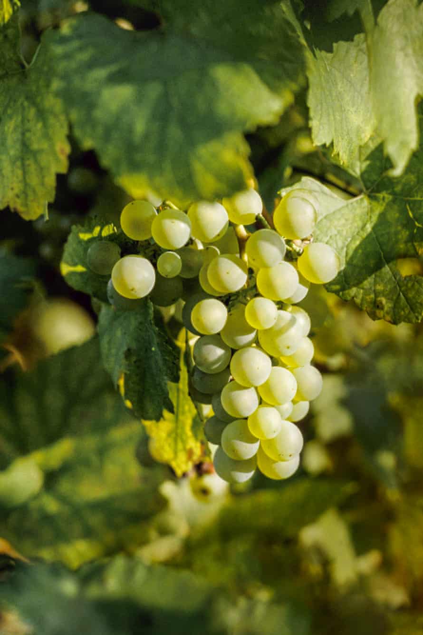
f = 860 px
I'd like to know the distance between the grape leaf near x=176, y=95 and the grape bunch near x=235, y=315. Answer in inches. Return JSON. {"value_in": 3.6}
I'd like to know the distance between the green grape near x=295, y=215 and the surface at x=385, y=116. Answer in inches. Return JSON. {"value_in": 1.8}
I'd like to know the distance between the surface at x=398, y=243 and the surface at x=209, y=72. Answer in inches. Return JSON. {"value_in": 4.4}
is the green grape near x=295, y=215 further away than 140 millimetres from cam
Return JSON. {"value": true}
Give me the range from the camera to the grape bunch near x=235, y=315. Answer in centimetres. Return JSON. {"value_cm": 30.8}
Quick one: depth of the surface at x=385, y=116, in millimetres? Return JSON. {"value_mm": 295}
